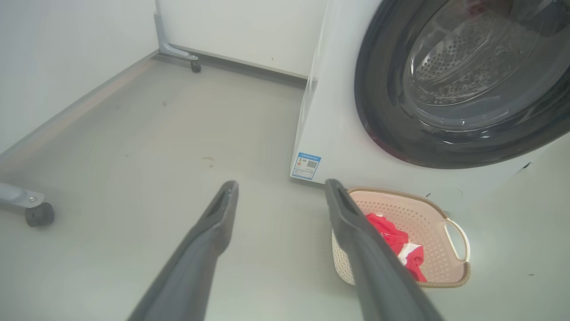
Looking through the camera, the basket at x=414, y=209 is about 24.0 inches away.
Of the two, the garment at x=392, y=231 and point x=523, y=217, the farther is point x=523, y=217.
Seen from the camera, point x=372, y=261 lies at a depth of 2.5 inches.
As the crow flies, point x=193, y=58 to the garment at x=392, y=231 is 47.9 inches.
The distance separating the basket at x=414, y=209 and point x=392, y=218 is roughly 2.7 inches.
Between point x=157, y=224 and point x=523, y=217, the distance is 51.9 inches.
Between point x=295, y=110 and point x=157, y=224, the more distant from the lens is point x=295, y=110.
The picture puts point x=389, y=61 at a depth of 15.9 inches.
